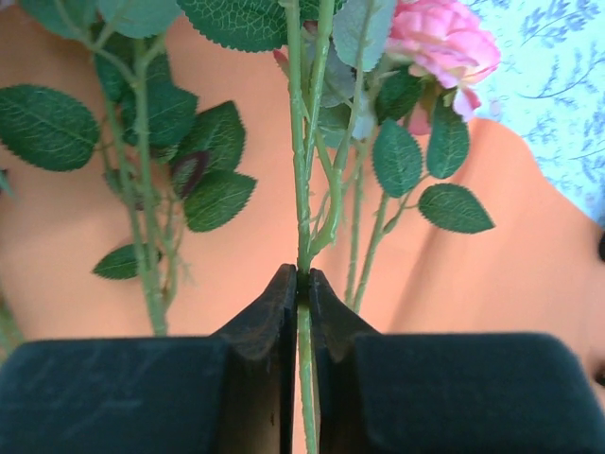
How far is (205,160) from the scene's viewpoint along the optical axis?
0.17 meters

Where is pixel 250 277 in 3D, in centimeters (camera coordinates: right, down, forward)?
(-2.7, 2.8, 20.7)

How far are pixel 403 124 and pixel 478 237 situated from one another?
4.76 inches

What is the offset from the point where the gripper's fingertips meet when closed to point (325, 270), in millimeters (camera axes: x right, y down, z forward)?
(15, 7, 75)

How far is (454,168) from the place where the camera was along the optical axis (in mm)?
210

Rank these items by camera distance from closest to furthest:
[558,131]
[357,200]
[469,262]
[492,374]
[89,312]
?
[492,374] < [89,312] < [357,200] < [469,262] < [558,131]

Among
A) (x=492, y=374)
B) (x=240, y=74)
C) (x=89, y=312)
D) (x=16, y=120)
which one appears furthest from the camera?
(x=240, y=74)

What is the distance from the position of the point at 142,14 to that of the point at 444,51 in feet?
0.45

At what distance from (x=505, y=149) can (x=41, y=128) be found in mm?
294

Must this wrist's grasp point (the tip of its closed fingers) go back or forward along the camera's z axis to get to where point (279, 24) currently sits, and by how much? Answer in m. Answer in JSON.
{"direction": "back", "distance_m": 0.033}

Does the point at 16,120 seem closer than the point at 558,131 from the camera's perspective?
Yes

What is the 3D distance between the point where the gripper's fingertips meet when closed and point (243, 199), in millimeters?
48

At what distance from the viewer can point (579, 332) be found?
331mm

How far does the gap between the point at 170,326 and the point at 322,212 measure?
0.10 meters

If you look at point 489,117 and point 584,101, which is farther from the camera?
point 584,101

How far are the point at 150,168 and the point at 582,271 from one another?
36.6 cm

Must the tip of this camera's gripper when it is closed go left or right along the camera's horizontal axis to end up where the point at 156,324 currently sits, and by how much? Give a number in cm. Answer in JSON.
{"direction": "left", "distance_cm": 6.6}

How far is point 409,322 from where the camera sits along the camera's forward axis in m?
0.25

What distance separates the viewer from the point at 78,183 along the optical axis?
17.2 cm

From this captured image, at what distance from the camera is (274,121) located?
0.685ft

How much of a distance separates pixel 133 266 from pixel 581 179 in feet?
1.20

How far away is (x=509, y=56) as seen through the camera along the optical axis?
0.28 metres

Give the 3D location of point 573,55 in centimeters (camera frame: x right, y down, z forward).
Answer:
(23.3, -14.7, 31.2)

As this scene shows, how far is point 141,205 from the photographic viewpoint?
167 mm

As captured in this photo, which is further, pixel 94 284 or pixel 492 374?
pixel 94 284

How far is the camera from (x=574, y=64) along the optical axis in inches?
12.33

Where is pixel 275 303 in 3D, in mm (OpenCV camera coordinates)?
(-6, 21, 102)
